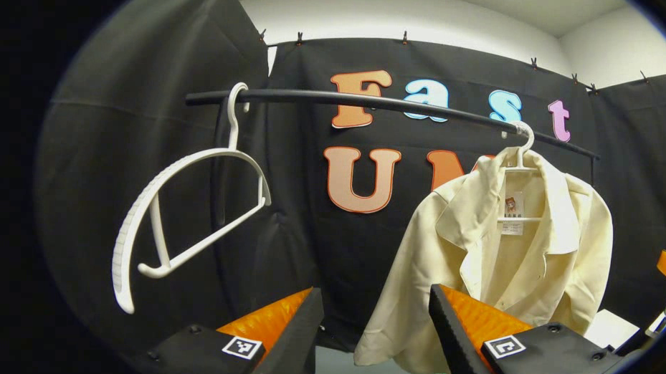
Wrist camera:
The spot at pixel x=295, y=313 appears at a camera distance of 4.2 in.
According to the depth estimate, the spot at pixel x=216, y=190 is 9.9 in from the camera.
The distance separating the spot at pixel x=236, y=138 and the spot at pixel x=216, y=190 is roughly 2.9 in.
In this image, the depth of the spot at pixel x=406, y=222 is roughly 38.7 in.
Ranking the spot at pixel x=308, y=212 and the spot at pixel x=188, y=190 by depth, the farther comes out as the spot at pixel x=308, y=212.
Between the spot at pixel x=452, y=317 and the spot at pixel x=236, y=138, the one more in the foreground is the spot at pixel x=452, y=317.
